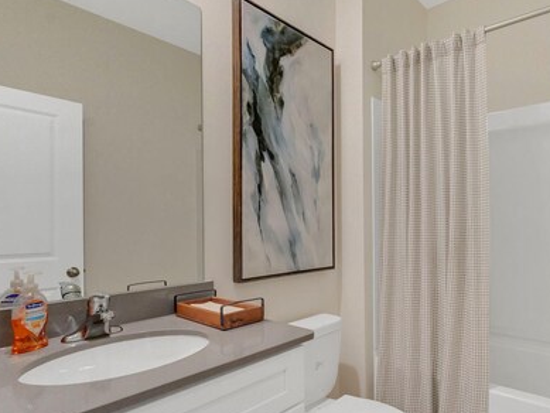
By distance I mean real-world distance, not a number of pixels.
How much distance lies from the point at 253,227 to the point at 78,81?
2.47 feet

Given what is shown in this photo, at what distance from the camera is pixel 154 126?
1465mm

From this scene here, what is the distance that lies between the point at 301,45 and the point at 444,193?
0.95 m

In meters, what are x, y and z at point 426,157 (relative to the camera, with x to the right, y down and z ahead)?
(0.72, -0.23, 1.79)

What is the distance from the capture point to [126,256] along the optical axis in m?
1.38

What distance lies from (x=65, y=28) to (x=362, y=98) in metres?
1.28

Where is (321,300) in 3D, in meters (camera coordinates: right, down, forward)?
(0.25, 0.48, 1.97)

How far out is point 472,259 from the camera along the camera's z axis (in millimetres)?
1599

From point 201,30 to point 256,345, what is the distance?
116 cm

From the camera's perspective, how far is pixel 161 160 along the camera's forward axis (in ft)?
4.83

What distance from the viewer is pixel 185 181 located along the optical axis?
151 cm

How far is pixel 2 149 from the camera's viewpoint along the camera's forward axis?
1.18 meters

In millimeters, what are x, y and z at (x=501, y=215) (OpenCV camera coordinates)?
(1384, 54, 2217)

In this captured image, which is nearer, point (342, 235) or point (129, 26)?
point (129, 26)

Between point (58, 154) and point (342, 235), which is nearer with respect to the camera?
point (58, 154)

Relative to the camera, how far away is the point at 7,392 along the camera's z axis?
85 centimetres

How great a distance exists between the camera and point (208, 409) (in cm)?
95

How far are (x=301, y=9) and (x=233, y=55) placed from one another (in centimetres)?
56

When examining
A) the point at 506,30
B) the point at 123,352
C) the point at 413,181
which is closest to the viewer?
the point at 123,352

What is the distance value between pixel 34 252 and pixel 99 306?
22cm

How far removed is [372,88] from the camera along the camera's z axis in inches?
82.4

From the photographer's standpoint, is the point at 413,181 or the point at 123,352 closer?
the point at 123,352

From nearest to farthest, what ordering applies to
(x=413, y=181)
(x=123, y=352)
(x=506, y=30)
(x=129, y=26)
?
(x=123, y=352) → (x=129, y=26) → (x=413, y=181) → (x=506, y=30)
